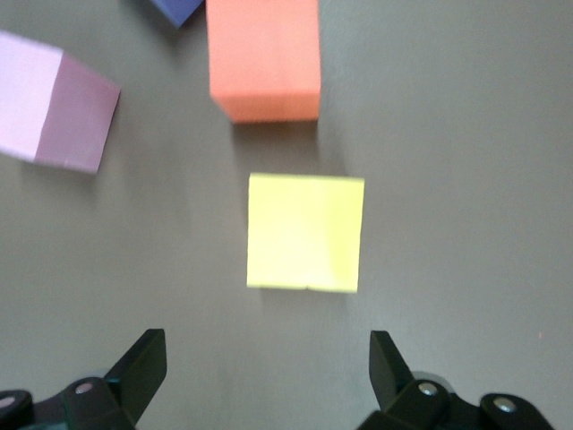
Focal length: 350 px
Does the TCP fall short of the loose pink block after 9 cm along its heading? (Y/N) N.
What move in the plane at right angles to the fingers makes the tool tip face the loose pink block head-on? Left 12.3 cm, up 12.5 cm.
